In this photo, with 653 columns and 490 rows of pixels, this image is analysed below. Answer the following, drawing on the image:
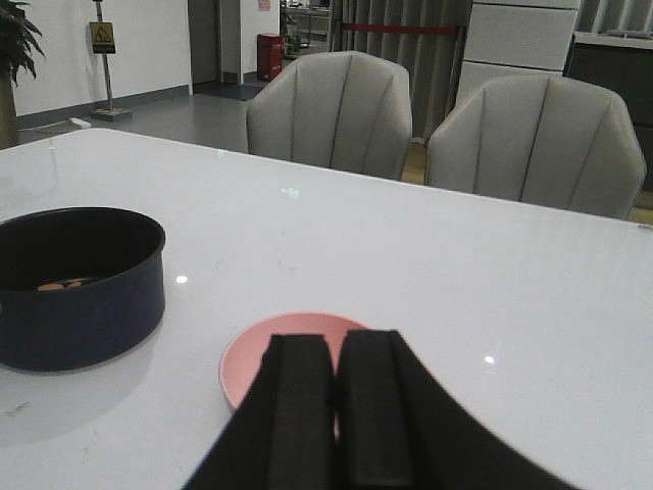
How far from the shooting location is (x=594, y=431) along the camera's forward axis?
1.332 feet

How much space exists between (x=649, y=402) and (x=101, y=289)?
47.3 cm

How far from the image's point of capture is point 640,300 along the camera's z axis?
59.6 cm

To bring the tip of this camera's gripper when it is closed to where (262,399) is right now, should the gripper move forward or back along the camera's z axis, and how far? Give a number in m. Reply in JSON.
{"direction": "back", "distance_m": 0.030}

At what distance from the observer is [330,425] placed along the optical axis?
0.080 m

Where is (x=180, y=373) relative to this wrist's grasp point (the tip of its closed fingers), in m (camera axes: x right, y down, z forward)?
(-0.127, 0.089, 0.319)

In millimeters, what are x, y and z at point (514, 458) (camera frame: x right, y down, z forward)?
(27, 31, 71)

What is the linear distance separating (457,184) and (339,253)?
65.6 centimetres

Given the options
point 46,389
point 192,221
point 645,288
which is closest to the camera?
point 46,389

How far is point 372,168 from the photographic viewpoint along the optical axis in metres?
1.323

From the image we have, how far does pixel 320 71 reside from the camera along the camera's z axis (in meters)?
1.380

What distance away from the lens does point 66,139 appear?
104.6cm

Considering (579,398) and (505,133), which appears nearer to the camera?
(579,398)

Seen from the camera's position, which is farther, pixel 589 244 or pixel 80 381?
pixel 589 244

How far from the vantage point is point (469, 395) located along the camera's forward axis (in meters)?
0.434

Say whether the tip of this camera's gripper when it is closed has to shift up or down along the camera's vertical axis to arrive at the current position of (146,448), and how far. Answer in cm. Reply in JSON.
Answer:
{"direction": "down", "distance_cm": 12.2}

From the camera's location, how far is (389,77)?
1310 millimetres

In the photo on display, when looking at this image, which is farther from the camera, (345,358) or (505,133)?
(505,133)

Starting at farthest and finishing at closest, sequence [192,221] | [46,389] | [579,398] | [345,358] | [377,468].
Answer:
[192,221]
[579,398]
[46,389]
[345,358]
[377,468]

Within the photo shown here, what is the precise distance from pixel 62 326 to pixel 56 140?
2.492 feet

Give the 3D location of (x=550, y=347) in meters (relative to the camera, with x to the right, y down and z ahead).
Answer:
(0.225, 0.114, 0.503)

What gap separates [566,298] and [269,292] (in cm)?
34.5

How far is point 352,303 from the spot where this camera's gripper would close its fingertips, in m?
0.439

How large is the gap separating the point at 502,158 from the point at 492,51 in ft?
5.317

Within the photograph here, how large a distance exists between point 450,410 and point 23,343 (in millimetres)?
421

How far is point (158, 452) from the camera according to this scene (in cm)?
36.1

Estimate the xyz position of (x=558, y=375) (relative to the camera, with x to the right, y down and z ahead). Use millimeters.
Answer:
(216, 131, 466)
